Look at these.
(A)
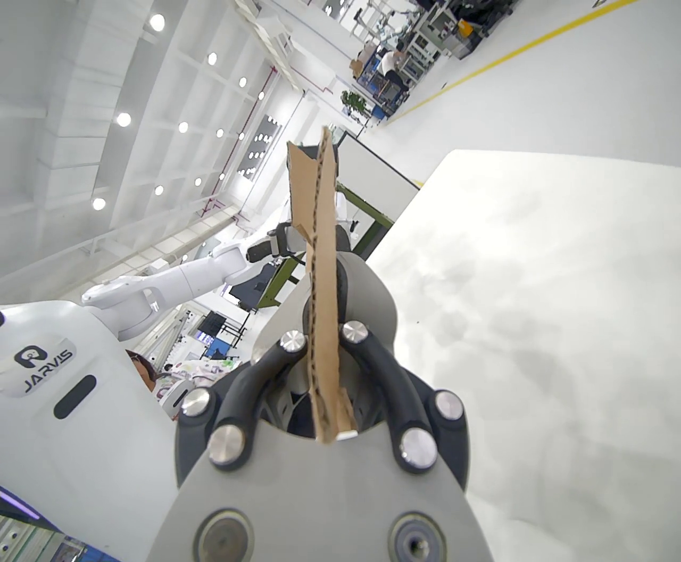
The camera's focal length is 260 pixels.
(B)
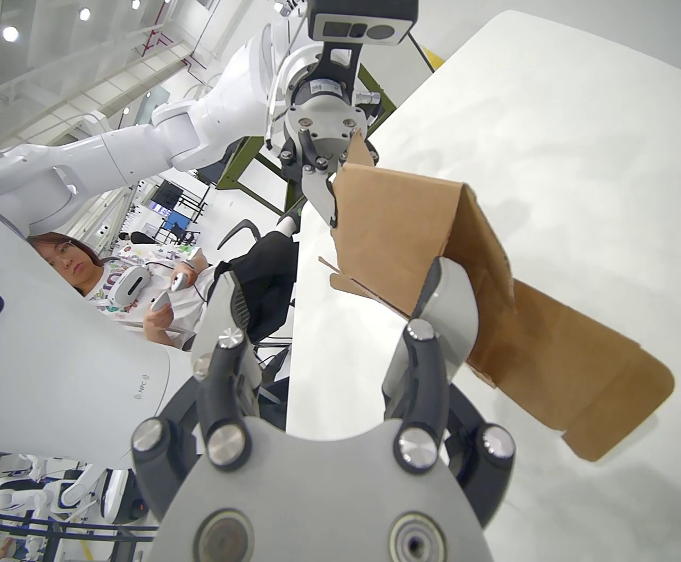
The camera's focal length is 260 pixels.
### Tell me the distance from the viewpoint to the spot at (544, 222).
24 cm.

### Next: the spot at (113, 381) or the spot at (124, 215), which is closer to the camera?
The spot at (113, 381).

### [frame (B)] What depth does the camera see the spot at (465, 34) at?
138 cm.

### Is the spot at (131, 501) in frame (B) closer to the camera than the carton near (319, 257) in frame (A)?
No.

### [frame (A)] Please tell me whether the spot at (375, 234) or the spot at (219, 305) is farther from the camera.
The spot at (219, 305).

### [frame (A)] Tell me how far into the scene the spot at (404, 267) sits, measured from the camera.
55 cm.

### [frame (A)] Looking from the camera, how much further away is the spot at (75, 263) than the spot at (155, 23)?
104 cm.

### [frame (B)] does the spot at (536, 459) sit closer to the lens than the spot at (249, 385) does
No.

